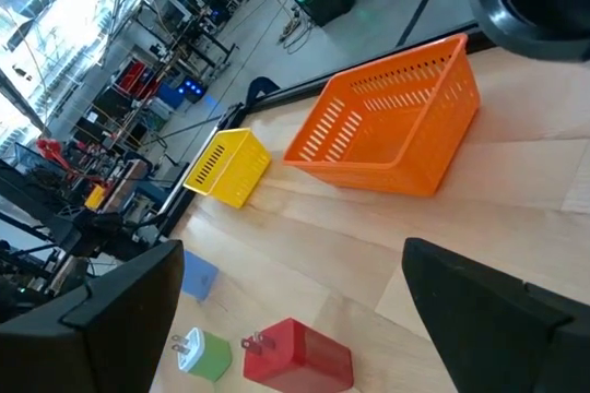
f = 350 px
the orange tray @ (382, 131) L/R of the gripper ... right
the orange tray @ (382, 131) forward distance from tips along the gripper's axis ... 24.5 cm
